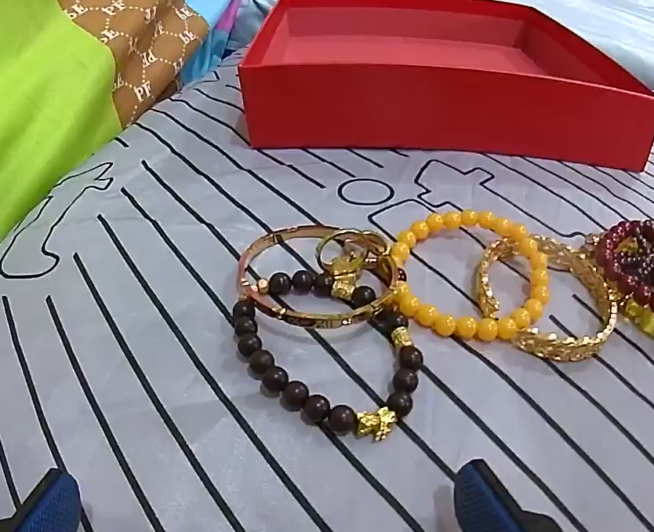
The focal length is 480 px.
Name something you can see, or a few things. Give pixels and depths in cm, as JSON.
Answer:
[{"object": "red box", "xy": [445, 79], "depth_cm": 22.8}]

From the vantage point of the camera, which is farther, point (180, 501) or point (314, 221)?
point (314, 221)

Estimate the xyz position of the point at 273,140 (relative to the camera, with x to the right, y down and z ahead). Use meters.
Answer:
(-0.028, -0.069, 0.257)

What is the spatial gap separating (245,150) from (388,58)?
0.192 metres

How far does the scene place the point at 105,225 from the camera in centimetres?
20.8

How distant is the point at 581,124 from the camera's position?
23.6cm

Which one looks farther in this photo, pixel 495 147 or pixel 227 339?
pixel 495 147

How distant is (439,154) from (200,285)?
0.149 meters

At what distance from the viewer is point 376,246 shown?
18.9cm

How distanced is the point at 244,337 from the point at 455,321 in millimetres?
71

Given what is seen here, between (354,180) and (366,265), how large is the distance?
0.063m

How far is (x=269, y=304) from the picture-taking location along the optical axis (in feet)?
0.541

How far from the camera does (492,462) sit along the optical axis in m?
0.126

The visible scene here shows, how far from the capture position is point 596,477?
12.0 centimetres

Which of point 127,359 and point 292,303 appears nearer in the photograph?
point 127,359

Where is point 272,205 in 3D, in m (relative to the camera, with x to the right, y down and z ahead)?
(-0.024, -0.028, 0.218)

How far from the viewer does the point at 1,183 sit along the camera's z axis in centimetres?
22.5

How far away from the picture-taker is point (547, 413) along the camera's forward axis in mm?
137
